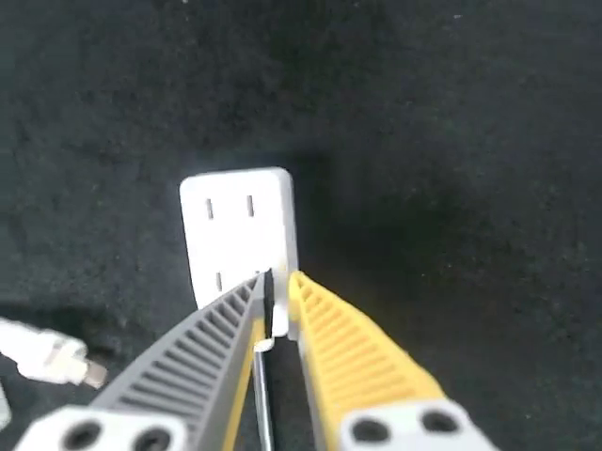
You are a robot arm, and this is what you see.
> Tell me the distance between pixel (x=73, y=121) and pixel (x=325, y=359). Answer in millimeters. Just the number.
118
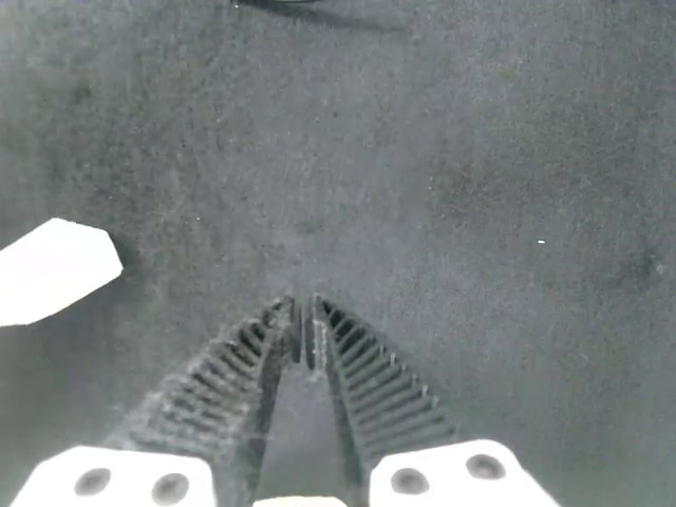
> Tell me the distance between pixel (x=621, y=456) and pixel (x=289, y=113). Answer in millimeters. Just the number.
210
